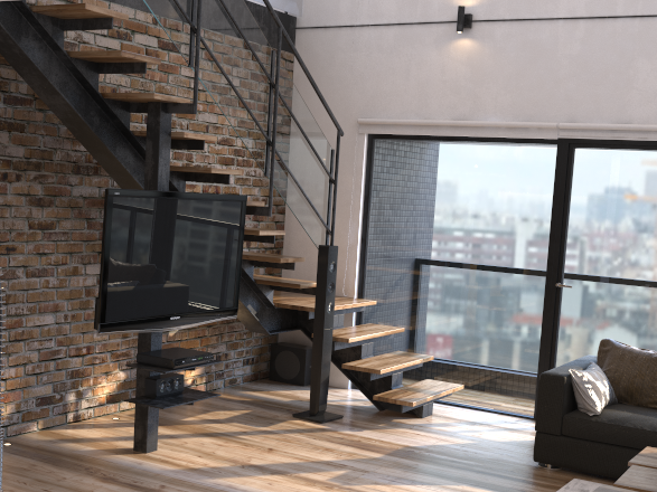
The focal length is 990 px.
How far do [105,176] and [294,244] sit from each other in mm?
2167

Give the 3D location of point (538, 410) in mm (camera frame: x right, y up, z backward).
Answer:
(1257, -986, -5869)

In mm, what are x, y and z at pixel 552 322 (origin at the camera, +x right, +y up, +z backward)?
(1615, -554, -7126)

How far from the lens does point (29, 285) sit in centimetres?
590

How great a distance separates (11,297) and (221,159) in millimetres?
2153

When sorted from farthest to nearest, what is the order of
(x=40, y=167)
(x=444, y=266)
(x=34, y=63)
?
(x=444, y=266) → (x=40, y=167) → (x=34, y=63)

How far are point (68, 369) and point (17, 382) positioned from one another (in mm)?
414

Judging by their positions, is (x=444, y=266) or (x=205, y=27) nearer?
(x=205, y=27)

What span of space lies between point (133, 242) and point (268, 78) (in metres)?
1.50

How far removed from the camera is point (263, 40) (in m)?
6.09

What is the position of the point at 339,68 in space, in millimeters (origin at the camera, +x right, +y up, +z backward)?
(89, 1397, -7939)

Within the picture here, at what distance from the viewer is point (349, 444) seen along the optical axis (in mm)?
6175

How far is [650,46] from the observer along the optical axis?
6.72 m

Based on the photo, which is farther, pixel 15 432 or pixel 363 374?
pixel 363 374

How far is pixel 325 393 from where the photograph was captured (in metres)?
6.84

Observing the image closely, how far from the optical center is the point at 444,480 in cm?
551

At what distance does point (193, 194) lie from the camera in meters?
5.62

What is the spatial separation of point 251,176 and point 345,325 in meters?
1.41

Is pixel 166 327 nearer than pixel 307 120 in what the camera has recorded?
Yes

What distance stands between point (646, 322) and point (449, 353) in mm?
1499

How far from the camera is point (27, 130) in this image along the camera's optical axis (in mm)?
5810

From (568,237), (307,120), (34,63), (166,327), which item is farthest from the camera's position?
(568,237)

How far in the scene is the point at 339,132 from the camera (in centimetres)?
687
